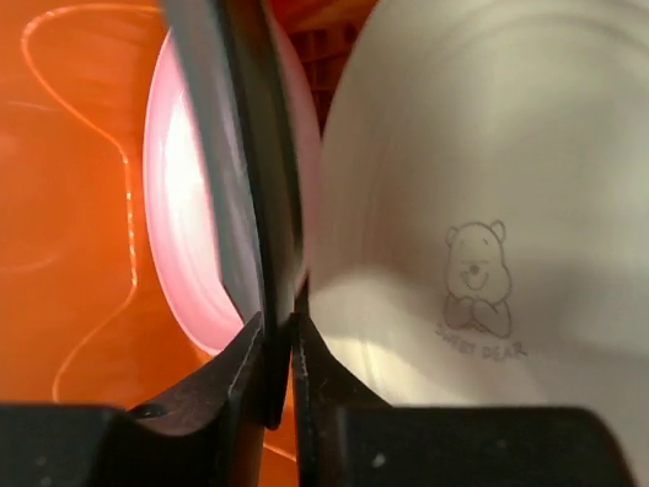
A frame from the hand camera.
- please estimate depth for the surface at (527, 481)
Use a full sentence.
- The distance between the lens and the surface at (527, 481) is 3.2cm.
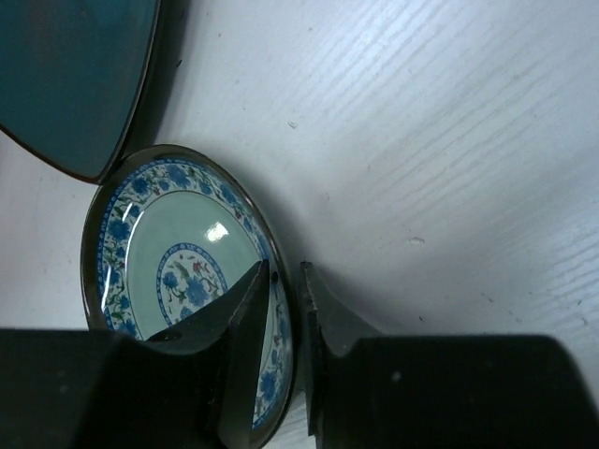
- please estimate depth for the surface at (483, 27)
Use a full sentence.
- The distance between the lens and the surface at (483, 27) is 10.7cm.
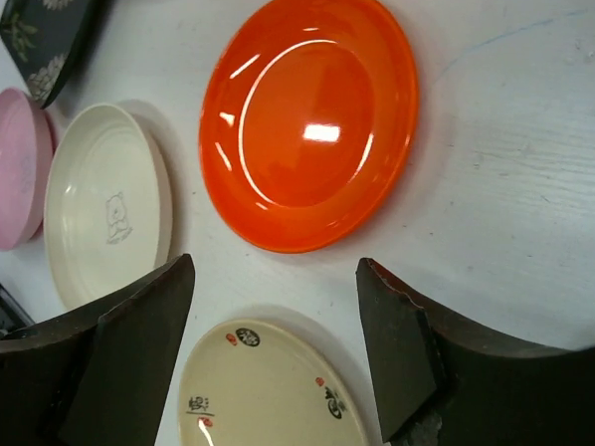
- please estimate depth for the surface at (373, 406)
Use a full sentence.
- The distance between the lens and the surface at (373, 406) is 20.5cm.
